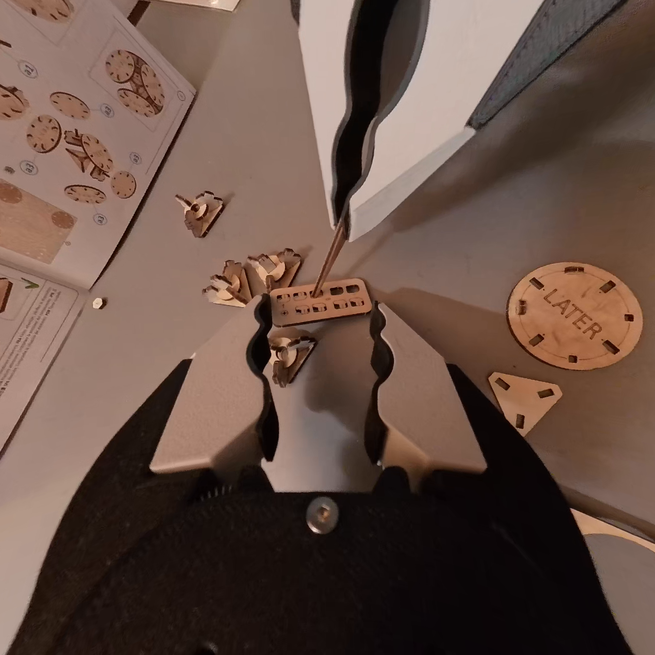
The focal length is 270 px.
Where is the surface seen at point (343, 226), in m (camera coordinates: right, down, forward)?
(0.007, -0.043, 0.116)

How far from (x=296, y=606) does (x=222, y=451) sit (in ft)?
0.109

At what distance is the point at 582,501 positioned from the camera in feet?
0.381

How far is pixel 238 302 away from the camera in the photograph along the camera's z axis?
0.173 metres

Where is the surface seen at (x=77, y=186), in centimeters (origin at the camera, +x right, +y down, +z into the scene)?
(-16.8, -9.5, 18.5)

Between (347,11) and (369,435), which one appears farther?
(369,435)

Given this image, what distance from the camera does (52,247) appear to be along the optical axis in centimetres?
18.5

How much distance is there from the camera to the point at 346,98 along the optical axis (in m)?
0.081

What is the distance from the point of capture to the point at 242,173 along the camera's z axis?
0.657 feet

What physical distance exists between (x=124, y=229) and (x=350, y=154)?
19.8cm

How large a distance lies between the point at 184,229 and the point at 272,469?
17.4cm

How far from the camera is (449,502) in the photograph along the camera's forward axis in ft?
0.185

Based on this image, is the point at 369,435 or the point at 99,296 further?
the point at 99,296

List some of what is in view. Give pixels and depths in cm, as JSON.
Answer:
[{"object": "slotted plate", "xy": [320, 301], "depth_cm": 15.0}]

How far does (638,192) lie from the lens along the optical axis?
13.7 cm

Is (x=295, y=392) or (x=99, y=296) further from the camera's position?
(x=99, y=296)

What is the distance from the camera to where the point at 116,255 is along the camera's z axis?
211 millimetres

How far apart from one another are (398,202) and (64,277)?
0.234m
